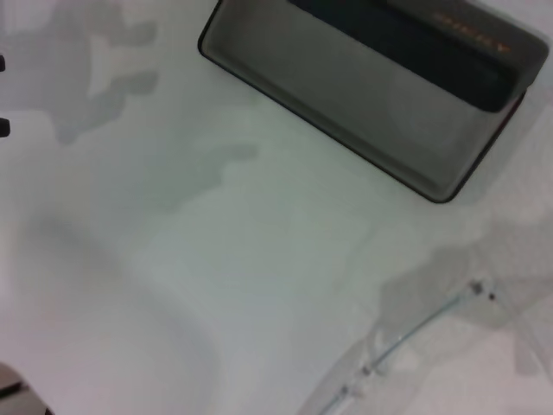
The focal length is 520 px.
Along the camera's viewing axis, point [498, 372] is 24.1 cm out.
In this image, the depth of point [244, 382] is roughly 28.9 cm.
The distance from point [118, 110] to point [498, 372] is 25.5 cm.
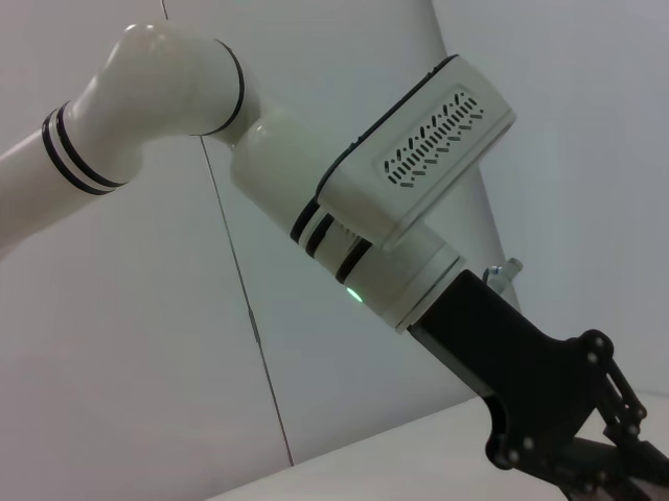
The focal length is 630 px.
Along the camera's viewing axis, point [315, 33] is 83.9 cm out.
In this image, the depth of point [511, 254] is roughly 84.7 cm.
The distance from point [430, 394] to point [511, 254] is 21.6 cm.
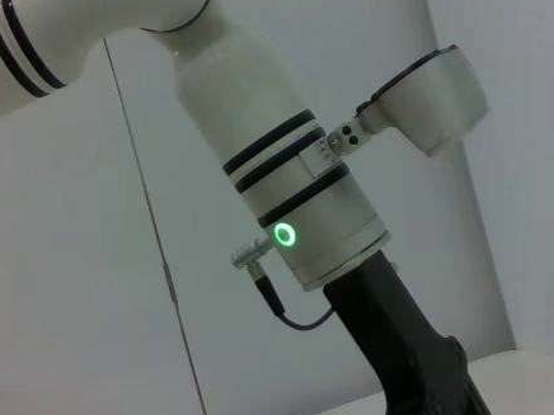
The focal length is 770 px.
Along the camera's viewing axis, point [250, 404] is 81.2 cm out.
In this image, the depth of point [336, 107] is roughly 84.5 cm.
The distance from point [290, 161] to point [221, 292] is 43.3 cm.
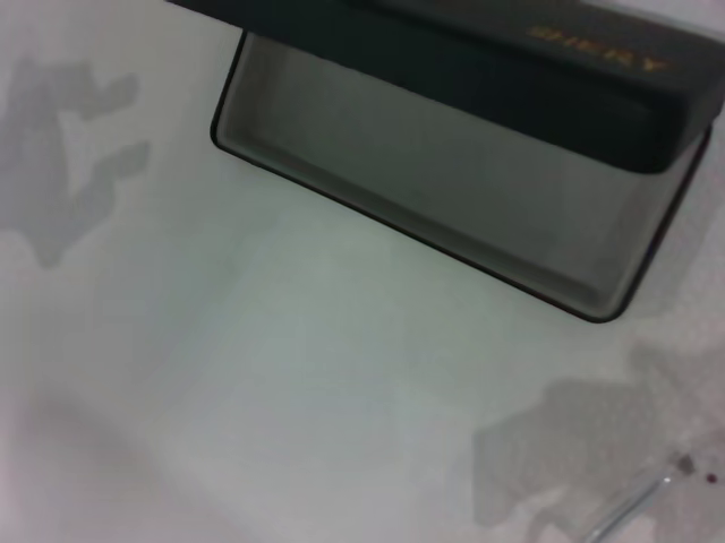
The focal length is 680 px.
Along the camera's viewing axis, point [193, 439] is 27.7 cm out.
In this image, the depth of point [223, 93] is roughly 25.2 cm.
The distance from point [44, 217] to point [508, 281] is 22.0 cm.
